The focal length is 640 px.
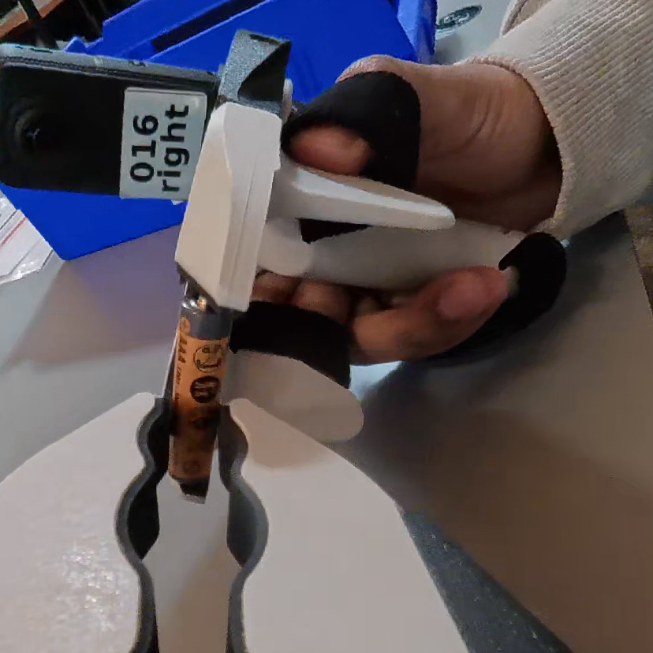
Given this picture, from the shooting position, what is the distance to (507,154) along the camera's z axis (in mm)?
236

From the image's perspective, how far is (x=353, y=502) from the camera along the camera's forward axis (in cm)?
9.5

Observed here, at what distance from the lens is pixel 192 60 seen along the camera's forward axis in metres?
0.383

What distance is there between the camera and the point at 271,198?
0.453 feet

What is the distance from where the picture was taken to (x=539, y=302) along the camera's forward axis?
24.9 cm

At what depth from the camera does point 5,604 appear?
6.7cm

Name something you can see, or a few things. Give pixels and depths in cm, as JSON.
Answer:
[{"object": "grey table", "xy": [512, 509], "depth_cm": 20.1}]

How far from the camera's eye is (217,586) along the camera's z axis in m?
0.207

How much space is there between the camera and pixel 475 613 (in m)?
0.077

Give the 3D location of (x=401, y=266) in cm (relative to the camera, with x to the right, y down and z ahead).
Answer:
(2.0, -1.6, 20.8)
